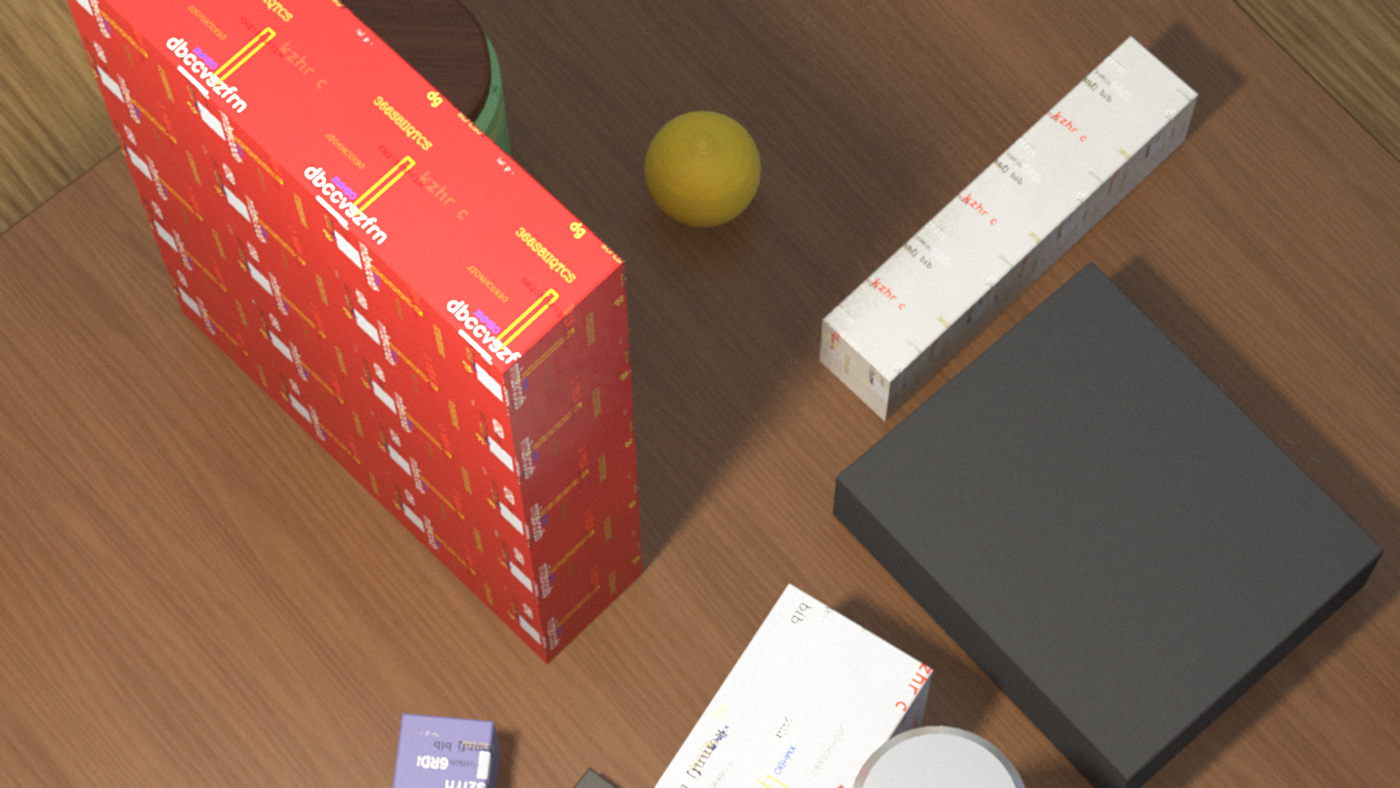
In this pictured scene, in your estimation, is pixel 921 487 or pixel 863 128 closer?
pixel 921 487

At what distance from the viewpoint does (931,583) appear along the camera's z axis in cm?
136.5

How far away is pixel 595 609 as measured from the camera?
1.389 meters

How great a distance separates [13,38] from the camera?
2.383 m

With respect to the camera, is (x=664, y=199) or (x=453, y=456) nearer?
(x=453, y=456)

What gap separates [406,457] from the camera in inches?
51.51

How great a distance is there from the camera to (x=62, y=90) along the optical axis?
93.24 inches

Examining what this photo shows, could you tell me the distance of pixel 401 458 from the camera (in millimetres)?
1317

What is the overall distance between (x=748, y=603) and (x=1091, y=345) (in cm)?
17.4

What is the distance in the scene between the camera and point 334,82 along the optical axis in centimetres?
113.2

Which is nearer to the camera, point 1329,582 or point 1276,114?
point 1329,582

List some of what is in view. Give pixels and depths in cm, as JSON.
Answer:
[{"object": "box", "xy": [389, 288], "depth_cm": 113.1}]

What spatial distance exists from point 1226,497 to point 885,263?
0.167m

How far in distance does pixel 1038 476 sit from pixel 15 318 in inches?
17.07

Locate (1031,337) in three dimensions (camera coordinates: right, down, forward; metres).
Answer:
(0.134, -0.023, 1.394)

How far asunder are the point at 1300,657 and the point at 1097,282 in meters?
0.172

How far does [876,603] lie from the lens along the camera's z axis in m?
1.402

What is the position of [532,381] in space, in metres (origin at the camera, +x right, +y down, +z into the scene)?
(-0.055, -0.004, 1.125)
